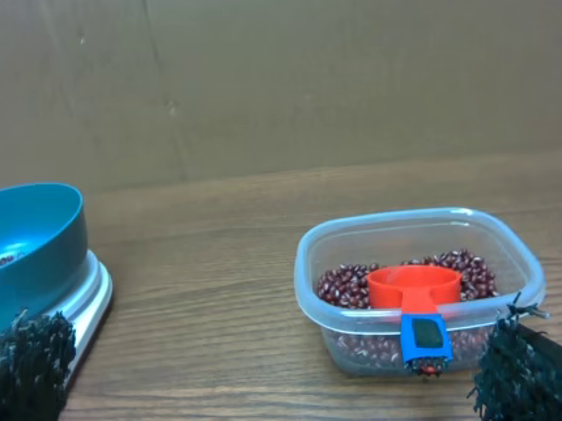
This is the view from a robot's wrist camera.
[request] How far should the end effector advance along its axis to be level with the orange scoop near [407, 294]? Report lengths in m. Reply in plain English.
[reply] About 0.138m, forward only.
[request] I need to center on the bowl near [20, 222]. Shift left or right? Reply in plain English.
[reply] From what I can see, left.
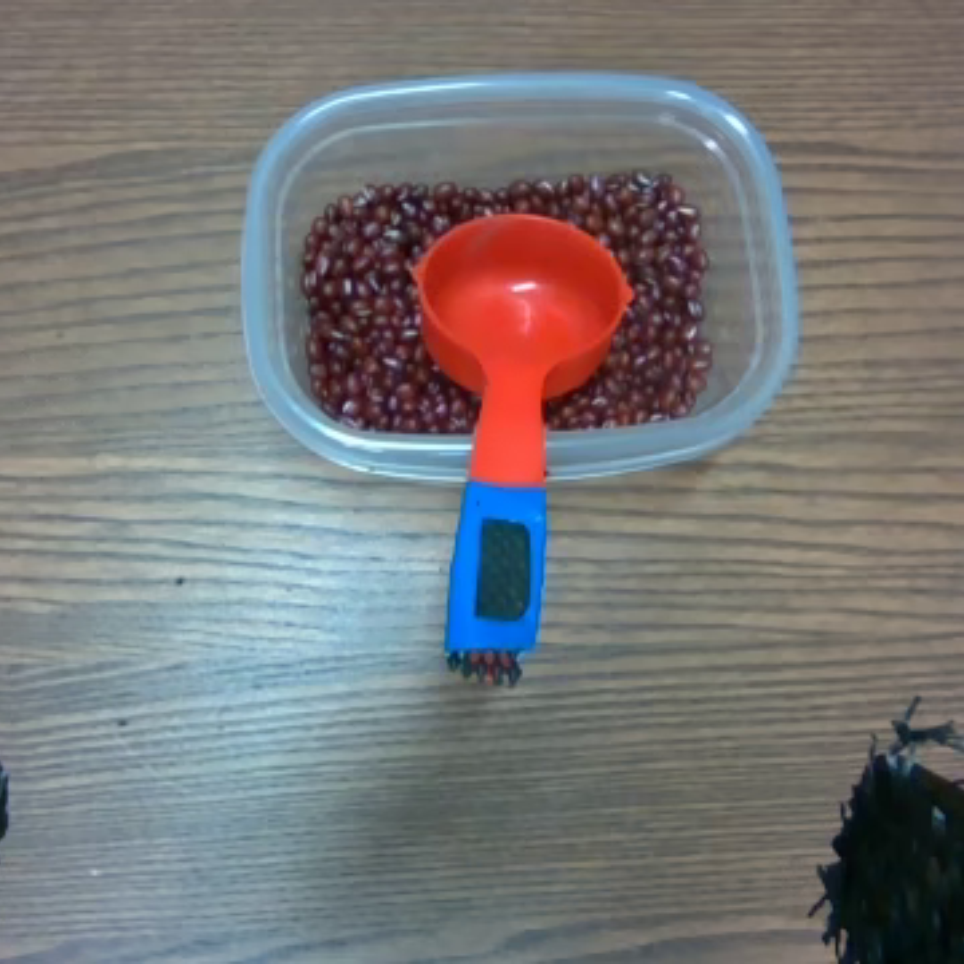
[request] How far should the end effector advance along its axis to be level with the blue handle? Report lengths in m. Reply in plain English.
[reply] About 0.116m, forward only.
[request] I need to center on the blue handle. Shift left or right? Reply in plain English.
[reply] From what I can see, right.
